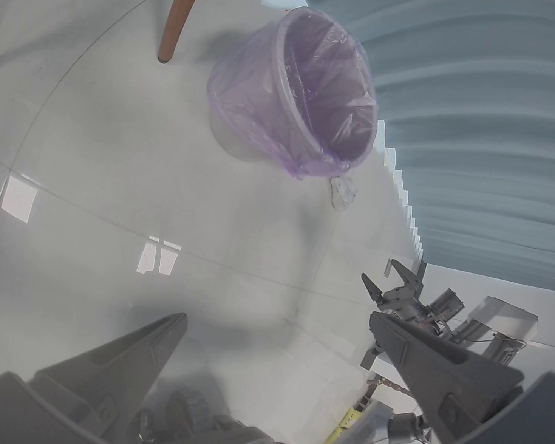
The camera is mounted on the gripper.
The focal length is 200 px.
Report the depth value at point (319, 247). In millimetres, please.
Approximately 634 millimetres.
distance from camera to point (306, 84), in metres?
Approximately 0.296 metres.
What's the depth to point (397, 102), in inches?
Approximately 23.2 inches.
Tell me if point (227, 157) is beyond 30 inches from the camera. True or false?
False.
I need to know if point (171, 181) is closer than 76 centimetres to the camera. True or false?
True.
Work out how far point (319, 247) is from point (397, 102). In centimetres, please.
Approximately 61.7 centimetres.
